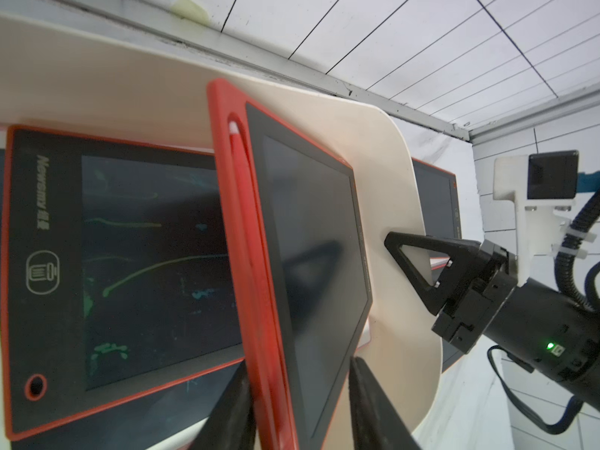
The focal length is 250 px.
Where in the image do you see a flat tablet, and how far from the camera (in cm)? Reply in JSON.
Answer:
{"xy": [120, 254], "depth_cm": 14.2}

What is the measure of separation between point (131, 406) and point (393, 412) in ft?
0.492

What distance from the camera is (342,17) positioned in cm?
24.4

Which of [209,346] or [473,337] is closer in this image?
[209,346]

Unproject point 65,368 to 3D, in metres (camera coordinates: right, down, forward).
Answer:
(-0.118, 0.067, 0.123)

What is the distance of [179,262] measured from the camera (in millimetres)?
162

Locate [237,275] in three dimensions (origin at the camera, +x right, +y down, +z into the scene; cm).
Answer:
(-1.8, 1.4, 7.4)

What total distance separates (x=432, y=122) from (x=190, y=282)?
1.650ft

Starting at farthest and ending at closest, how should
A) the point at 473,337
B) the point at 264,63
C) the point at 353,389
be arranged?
the point at 264,63 → the point at 473,337 → the point at 353,389

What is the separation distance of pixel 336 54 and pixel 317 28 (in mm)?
47

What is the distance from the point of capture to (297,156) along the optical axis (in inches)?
5.34

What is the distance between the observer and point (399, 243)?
9.84 inches

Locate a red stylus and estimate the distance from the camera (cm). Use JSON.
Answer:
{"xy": [246, 191], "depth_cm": 8.2}

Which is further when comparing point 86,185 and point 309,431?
point 86,185

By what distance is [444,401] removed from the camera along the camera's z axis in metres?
0.381

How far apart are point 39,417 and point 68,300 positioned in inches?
1.98

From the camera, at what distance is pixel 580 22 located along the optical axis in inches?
11.57

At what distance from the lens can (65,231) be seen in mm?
128

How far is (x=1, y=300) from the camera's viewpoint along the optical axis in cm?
11.2
